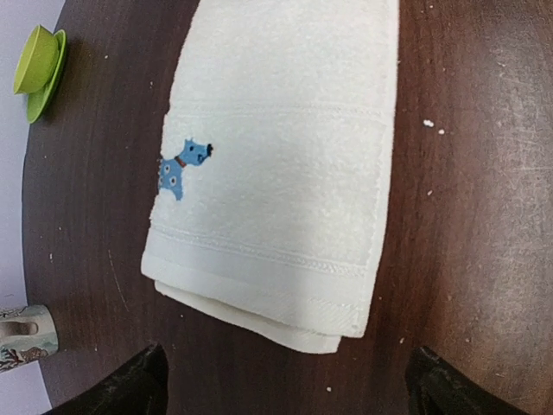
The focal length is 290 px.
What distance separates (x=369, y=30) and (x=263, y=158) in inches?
3.50

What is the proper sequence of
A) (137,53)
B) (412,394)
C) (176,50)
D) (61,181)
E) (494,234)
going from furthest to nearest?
(61,181), (137,53), (176,50), (494,234), (412,394)

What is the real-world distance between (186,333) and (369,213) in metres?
0.14

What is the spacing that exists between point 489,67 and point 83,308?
38.2 centimetres

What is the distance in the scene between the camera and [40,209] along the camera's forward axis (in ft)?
1.01

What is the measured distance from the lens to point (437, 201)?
0.12 metres

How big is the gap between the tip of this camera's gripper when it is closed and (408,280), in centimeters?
6.7

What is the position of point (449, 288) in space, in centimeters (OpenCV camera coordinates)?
(7.4, 3.2, 11.3)

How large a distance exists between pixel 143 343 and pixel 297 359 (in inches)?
5.33

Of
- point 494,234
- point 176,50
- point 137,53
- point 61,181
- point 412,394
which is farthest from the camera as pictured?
point 61,181

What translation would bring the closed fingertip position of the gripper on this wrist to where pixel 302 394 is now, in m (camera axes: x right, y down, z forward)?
(0.009, 0.047, 0.050)

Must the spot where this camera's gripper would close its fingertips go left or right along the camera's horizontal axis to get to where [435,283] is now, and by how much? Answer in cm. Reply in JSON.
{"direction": "right", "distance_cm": 6.7}

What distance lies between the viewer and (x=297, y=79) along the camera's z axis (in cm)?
14.0

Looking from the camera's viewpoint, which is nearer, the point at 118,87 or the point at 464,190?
the point at 464,190

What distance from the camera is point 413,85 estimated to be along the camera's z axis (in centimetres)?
12.0

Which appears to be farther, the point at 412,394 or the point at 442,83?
the point at 442,83

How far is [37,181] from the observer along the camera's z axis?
319mm

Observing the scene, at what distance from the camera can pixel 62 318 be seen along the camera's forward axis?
0.28 metres

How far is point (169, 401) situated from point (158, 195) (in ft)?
0.54

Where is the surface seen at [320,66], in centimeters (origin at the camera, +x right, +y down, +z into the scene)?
(1.9, -7.7, 13.5)

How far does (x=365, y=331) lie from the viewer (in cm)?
12.9

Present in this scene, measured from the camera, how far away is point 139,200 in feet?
0.65

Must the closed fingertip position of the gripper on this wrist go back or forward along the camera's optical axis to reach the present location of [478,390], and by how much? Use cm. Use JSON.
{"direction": "back", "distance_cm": 3.6}

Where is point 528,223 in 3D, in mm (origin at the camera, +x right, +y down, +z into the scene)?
(108, 3, 97)

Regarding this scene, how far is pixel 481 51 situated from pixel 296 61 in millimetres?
97

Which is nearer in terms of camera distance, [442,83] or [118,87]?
[442,83]

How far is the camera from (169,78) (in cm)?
18.9
